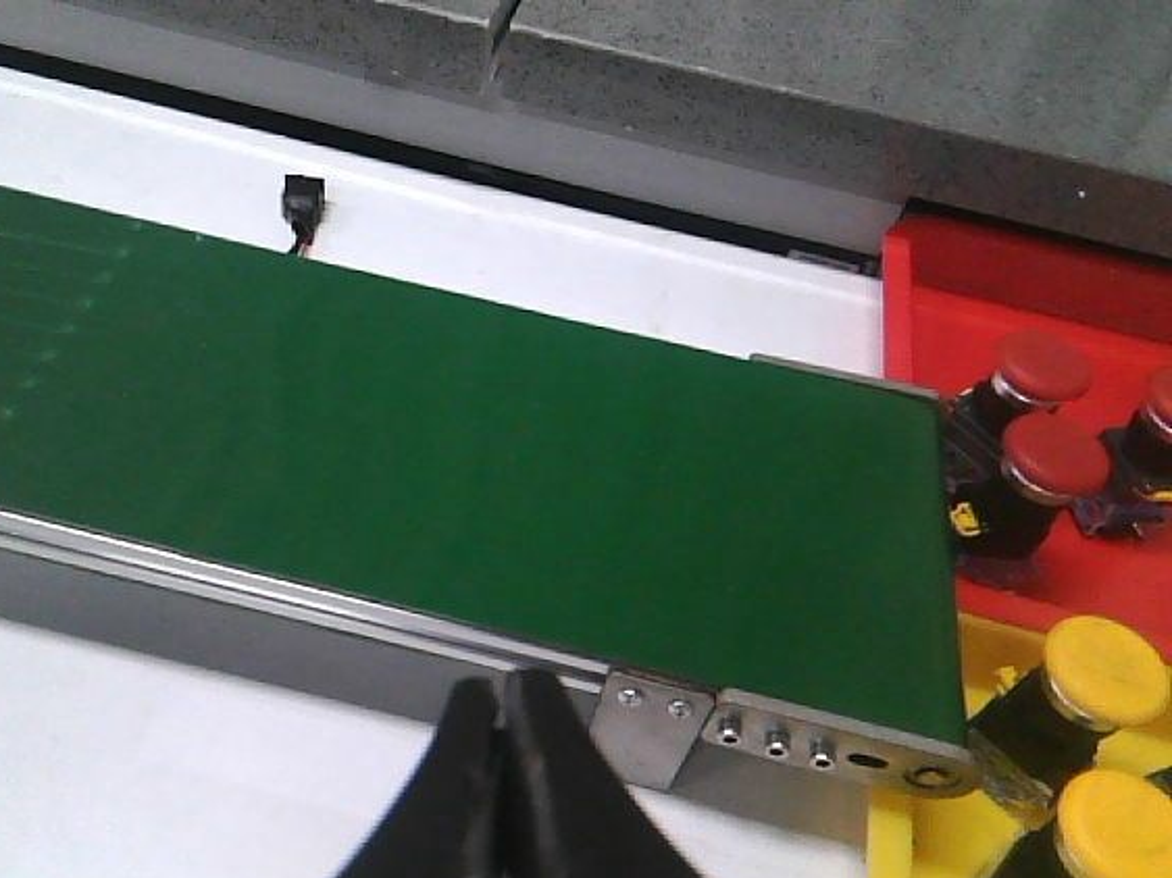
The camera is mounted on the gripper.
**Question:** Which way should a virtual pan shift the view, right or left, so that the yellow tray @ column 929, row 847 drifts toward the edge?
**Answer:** left

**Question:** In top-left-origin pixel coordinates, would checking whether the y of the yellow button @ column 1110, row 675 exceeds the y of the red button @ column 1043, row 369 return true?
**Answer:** yes

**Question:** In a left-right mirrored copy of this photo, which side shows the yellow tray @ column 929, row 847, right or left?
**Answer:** left

